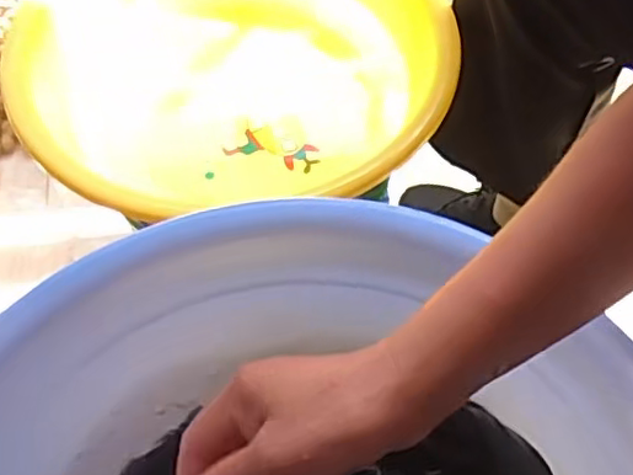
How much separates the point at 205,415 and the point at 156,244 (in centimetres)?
9.9

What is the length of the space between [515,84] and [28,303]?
0.409 m

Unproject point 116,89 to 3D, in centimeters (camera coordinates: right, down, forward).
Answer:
(-17.9, -13.7, 66.4)

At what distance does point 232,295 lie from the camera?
17.72 inches

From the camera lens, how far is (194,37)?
2.190 ft

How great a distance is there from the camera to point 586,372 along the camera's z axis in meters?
0.402

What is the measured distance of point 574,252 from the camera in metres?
0.308

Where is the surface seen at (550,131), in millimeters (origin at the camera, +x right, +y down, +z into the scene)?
(208, -96, 632)

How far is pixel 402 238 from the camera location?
1.374 feet

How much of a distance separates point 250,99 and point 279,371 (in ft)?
1.194

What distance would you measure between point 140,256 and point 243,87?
0.950 ft

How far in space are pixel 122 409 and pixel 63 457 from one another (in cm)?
3.8

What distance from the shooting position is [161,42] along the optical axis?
0.665 meters

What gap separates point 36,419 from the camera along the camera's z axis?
1.405ft

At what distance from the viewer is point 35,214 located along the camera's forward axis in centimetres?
89.9

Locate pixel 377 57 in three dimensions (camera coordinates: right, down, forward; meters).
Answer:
(0.056, -0.163, 0.640)

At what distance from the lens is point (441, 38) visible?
21.99 inches
